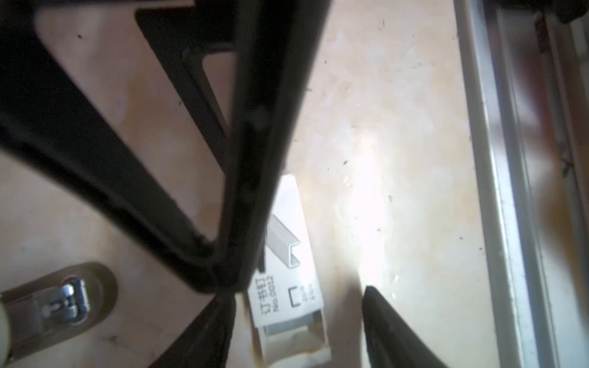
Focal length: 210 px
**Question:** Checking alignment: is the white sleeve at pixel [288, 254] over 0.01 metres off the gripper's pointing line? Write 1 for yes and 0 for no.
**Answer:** 1

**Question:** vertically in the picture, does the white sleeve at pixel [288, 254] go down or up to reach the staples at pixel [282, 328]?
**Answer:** down

